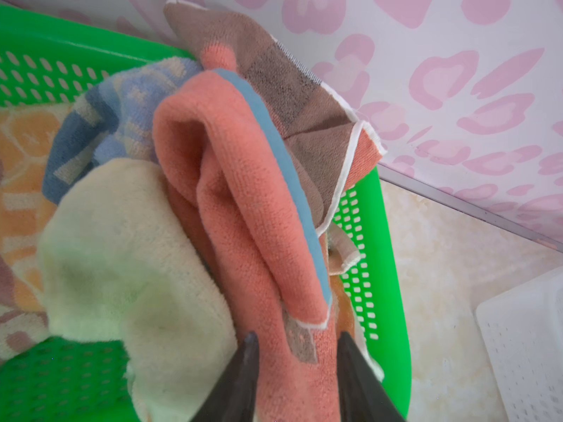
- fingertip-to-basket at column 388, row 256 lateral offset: Right 0.07 meters
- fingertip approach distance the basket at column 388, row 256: 0.09 meters
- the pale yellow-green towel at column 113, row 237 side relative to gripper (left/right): Left
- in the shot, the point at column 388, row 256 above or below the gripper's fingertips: Above
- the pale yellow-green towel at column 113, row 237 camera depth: 0.10 meters
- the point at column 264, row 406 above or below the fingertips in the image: Below
